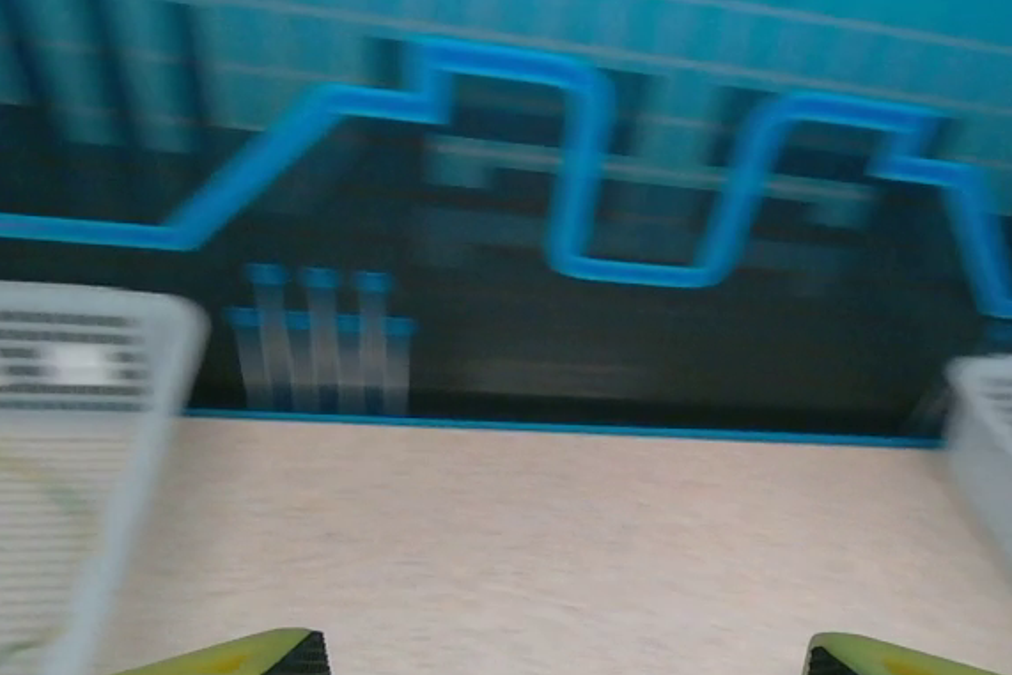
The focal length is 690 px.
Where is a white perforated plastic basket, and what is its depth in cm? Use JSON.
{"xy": [87, 365], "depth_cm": 49.2}
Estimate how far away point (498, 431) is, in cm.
58.7
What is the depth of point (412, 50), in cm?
39.7
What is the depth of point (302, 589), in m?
0.456
